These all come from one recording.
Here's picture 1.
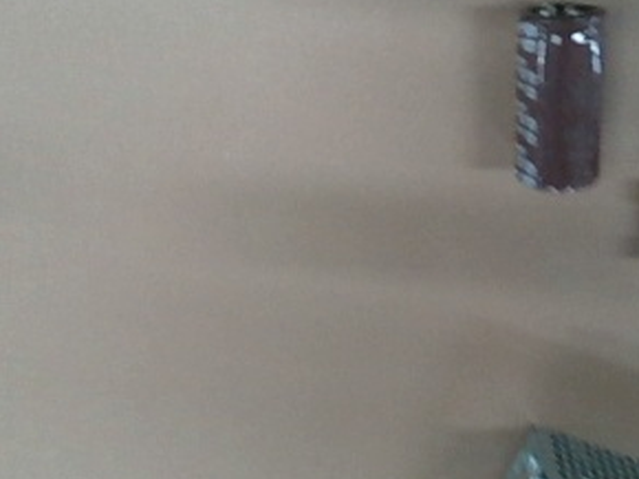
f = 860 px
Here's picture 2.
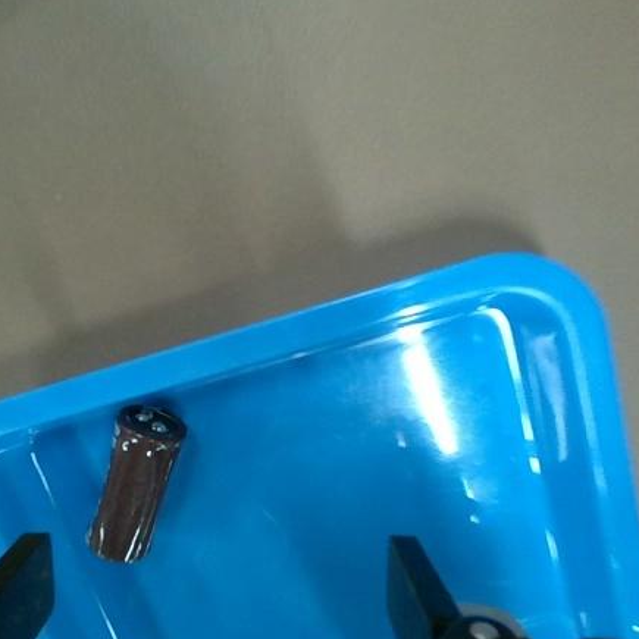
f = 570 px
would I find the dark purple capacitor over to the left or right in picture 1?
Right.

